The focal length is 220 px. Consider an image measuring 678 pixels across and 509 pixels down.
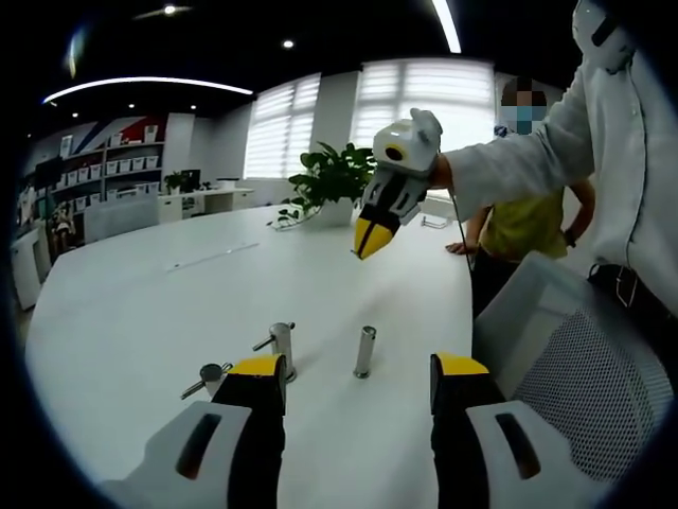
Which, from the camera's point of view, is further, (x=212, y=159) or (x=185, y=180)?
(x=212, y=159)

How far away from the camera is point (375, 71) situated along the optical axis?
2169 mm

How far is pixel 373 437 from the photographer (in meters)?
0.15

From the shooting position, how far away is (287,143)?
3071 mm

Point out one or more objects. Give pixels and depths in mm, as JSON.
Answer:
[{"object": "bare pin", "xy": [362, 353], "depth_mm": 209}, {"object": "potted plant", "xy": [329, 180], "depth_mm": 830}]

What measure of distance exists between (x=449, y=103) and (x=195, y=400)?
2840 mm

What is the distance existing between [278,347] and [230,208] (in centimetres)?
327.8

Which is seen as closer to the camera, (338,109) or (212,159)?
(338,109)

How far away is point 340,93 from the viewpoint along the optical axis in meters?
2.43

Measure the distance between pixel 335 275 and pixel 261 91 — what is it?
4504 mm

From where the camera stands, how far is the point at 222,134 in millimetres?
3770

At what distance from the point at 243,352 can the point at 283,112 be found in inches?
153.44

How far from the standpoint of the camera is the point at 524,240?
645mm

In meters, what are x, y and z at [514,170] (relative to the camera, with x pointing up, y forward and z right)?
(0.134, 0.258, 0.242)

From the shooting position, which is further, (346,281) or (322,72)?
(322,72)

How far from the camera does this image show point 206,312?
0.28m

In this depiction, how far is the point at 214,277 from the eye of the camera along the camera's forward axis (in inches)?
15.01

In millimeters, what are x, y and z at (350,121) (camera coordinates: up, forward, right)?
(1733, 2461, -67)
